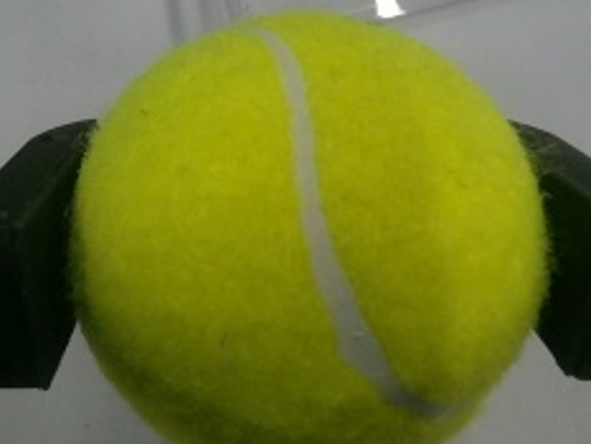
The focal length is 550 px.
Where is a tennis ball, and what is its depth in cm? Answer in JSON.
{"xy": [310, 239], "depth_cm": 6.4}
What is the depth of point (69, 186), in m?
0.084
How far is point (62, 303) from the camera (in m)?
0.081
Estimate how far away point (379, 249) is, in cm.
6.4
